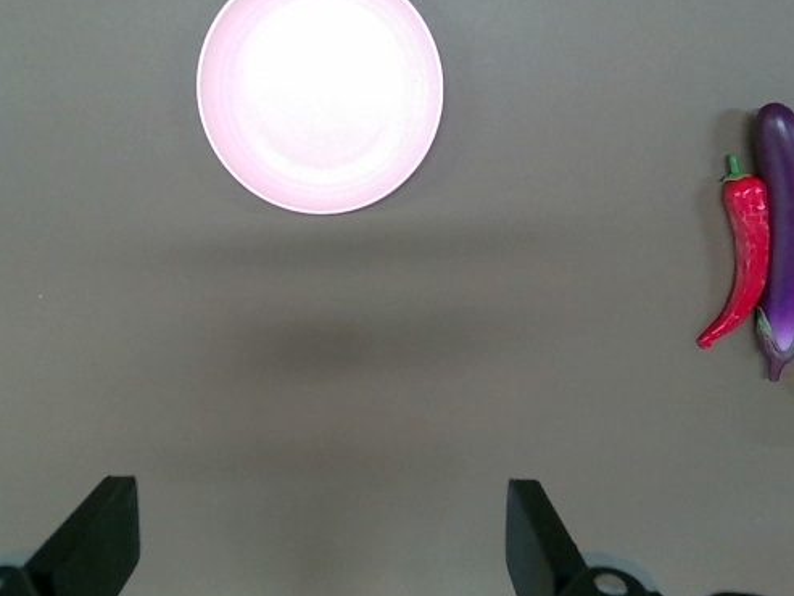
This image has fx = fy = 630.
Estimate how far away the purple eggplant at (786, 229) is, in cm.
54.4
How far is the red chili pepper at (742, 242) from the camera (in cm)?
55.8
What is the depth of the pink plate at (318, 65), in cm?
50.1
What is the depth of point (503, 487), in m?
0.602
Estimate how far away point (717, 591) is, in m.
0.628
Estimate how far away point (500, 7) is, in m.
0.505
